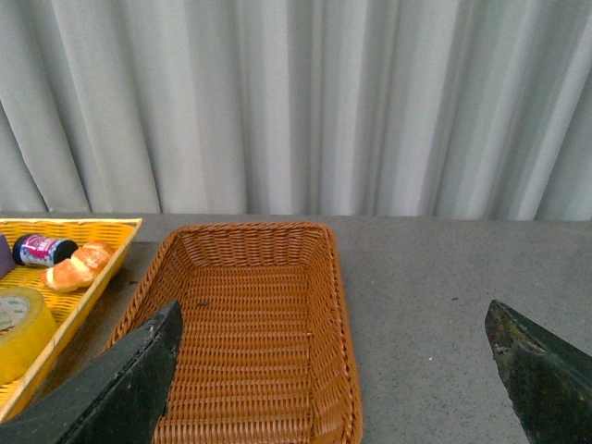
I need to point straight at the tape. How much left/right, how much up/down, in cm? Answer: 29.1cm to the left, 21.2cm down
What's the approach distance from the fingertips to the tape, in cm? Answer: 20.4cm
